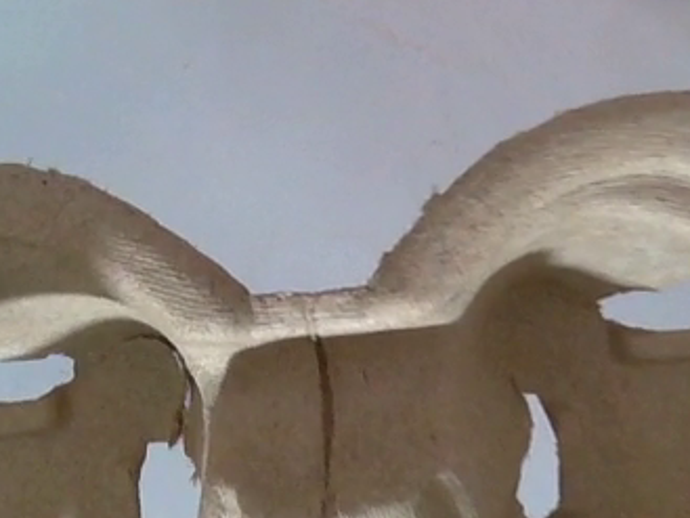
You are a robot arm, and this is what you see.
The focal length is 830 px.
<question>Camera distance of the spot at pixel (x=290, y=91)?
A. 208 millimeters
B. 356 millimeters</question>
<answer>B</answer>
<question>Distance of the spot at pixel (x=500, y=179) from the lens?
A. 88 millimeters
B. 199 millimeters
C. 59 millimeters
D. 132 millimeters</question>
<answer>A</answer>
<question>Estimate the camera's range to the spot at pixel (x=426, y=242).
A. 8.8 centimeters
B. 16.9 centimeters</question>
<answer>A</answer>
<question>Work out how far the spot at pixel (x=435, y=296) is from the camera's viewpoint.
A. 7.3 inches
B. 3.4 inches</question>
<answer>B</answer>
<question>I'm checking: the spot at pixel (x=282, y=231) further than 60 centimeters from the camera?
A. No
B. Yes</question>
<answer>A</answer>
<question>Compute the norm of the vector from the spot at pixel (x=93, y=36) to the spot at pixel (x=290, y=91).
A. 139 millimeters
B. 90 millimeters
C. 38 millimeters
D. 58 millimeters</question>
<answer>B</answer>
